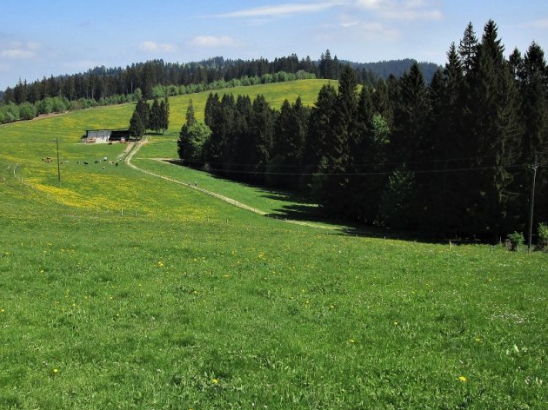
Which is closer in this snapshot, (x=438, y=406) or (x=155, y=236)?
(x=438, y=406)

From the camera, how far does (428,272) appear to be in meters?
20.7

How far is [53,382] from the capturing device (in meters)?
9.29

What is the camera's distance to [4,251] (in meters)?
20.8

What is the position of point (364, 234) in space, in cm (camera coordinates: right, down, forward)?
(1019, 332, 5979)

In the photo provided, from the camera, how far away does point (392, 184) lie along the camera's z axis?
67228 mm

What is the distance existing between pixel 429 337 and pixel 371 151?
69165 mm

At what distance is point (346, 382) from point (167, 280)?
8.98 meters

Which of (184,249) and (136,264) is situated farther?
(184,249)

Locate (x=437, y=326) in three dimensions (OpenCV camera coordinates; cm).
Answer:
(406, 303, 1329)

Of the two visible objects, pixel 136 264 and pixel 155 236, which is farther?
pixel 155 236

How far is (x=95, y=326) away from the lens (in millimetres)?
12374

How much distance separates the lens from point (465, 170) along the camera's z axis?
58144mm

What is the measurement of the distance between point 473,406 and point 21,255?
1721cm

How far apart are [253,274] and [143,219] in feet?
96.6

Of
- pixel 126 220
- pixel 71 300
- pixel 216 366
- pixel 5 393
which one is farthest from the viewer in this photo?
pixel 126 220

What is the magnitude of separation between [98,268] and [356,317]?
958 cm

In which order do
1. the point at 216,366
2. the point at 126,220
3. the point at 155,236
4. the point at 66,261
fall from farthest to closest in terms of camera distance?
the point at 126,220
the point at 155,236
the point at 66,261
the point at 216,366

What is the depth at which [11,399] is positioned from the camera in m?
8.66

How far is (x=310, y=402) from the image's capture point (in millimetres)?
9025

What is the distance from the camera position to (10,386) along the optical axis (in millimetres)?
9084

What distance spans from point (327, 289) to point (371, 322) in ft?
11.8

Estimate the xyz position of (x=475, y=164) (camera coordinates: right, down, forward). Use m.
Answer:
(21.51, -4.33, 57.50)
